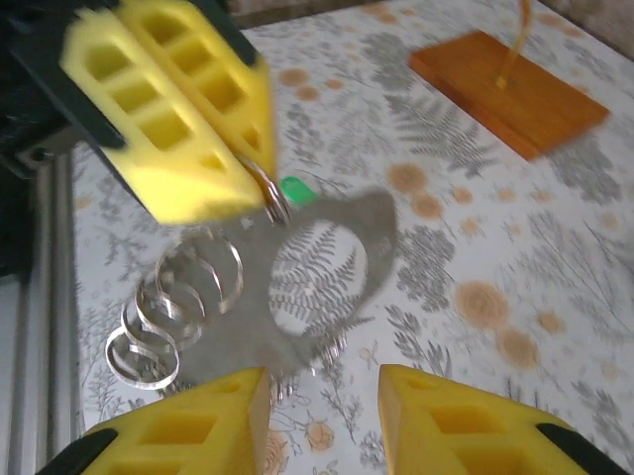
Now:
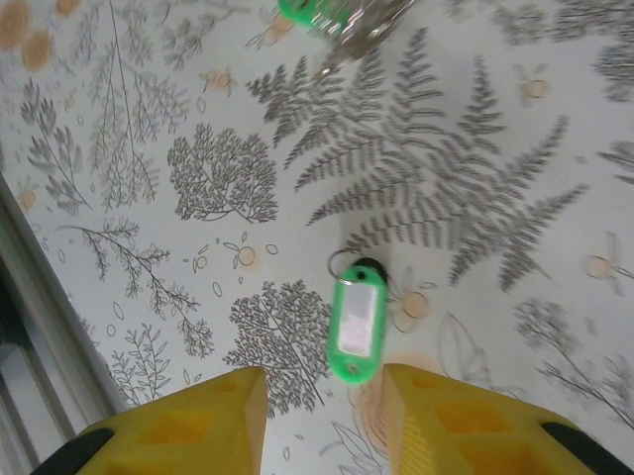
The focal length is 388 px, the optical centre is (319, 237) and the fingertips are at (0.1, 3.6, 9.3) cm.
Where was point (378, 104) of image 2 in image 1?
[304, 246]
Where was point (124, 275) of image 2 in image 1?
[123, 268]
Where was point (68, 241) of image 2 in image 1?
[96, 236]
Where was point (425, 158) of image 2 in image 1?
[313, 278]
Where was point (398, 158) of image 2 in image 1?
[302, 273]
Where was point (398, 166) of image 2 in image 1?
[300, 276]
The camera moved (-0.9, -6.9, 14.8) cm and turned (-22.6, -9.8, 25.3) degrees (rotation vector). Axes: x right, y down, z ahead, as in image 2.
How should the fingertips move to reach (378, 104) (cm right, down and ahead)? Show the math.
In image 1: (304, 246)
Lens distortion: small
With the camera's turn undone = (304, 246) rotated by (22.6, 9.8, -25.3) degrees = (341, 81)
Parallax in x = 341 - 378 = -37 px
Pixels from centre = 341 - 319 = 22 px
Depth = (focal length * move right - pixels from centre * move ahead) / parallax = (388 * (-0.9) - 22 * 14.8) / (-37) = (-349.2 - 325.6) / (-37) = -674.8 / (-37) = 18.2 cm
Right of the camera = (x - centre x) * depth / focal length = (378 - 319) * 18.2 / 388 = 2.8 cm
Down from the camera = (y - centre y) * depth / focal length = (104 - 237) * 18.2 / 388 = -6.2 cm
Offset = (right, down, depth) - fingertips = (2.8, -6.2, 18.2) - (0.1, 3.6, 9.3) = (2.7, -9.8, 8.9) cm
Between the fingers? no
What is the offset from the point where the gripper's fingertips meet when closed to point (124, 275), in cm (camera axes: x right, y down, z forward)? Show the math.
In image 1: (123, 268)
Lens distortion: small
With the camera's turn undone = (123, 268) rotated by (22.6, 9.8, -25.3) degrees = (195, 183)
Parallax in y = 183 - 275 = -92 px
Pixels from centre = 183 - 237 = -54 px
Depth = (focal length * move down - pixels from centre * move ahead) / parallax = (388 * (-6.9) - (-54) * 14.8) / (-92) = (-2677.2 - (-799.2)) / (-92) = -1878 / (-92) = 20.4 cm
Right of the camera = (x - centre x) * depth / focal length = (124 - 319) * 20.4 / 388 = -10.3 cm
Down from the camera = (y - centre y) * depth / focal length = (275 - 237) * 20.4 / 388 = 2.0 cm
Offset = (right, down, depth) - fingertips = (-10.3, 2.0, 20.4) - (0.1, 3.6, 9.3) = (-10.4, -1.6, 11.1) cm
Between the fingers? no
